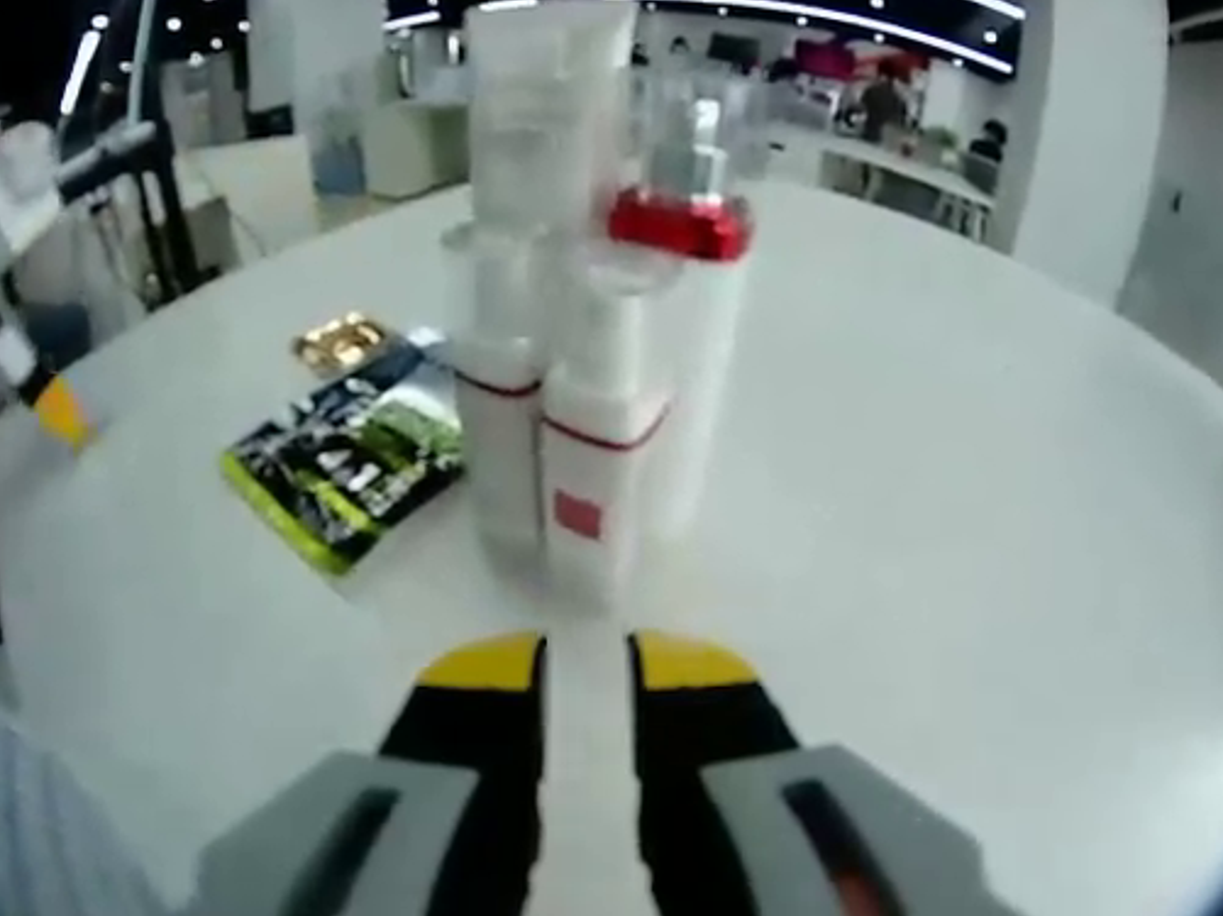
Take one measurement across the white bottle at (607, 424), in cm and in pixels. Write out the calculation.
Real span ~ 2.9 cm
Endpoints: (543, 411), (656, 434)
Span in the image = sqrt((656 - 543)**2 + (434 - 411)**2) = 115 px
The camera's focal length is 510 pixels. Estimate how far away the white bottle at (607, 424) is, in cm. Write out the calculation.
Distance = focal length * real span / span in the image = 510 * 2.9 / 115 = 12.9 cm
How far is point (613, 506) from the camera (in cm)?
13.6
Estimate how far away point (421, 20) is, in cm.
413.1
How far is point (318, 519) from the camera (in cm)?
19.5
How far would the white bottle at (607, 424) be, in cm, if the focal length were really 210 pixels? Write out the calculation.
Distance = focal length * real span / span in the image = 210 * 2.9 / 115 = 5.3 cm
